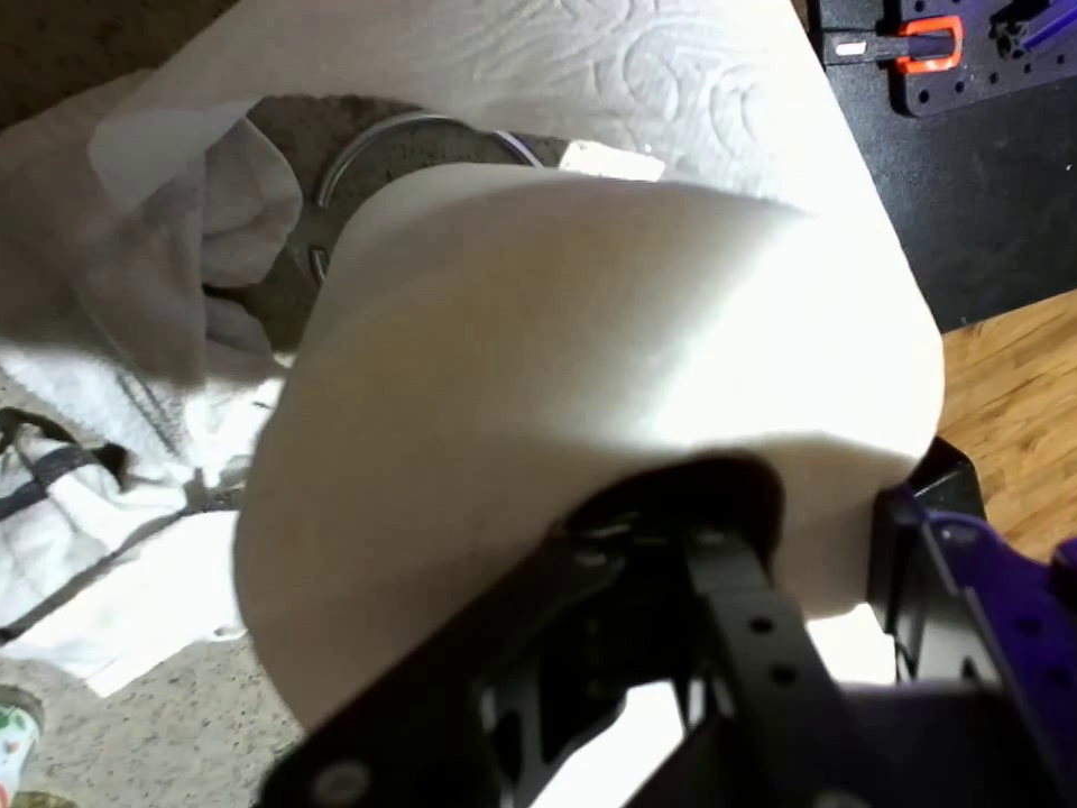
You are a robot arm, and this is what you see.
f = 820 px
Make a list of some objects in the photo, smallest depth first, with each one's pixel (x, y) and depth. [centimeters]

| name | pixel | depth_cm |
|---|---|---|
| curved metal wire | [318, 255] | 41.8 |
| orange black clamp | [929, 45] | 47.9 |

